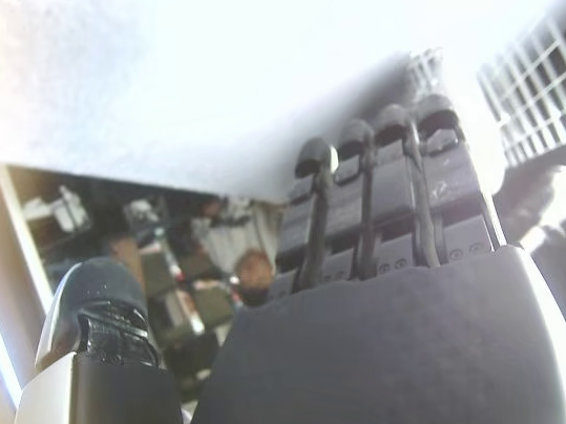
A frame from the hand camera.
How far is point column 86, row 117 from me, looking through this camera? Report lengths in cm.
Answer:
27.5 cm
How far does point column 27, row 45 lie from the point of view of this shot? Report lengths in cm.
Answer:
19.1 cm
farther from camera: point column 6, row 47 or point column 75, row 66?
Answer:
point column 75, row 66
Point column 25, row 60 nearer to the lens than point column 3, row 126?
Answer:
yes
